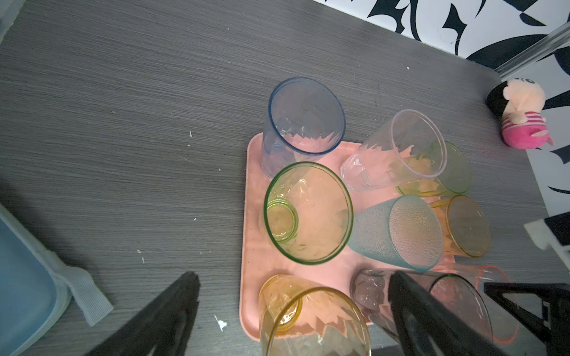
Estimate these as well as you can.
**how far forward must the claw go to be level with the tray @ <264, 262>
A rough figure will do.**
About 13 cm.

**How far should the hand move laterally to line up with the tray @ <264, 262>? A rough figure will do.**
Looks like 4 cm left.

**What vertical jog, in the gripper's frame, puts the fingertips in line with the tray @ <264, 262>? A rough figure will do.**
Go 15 cm down.

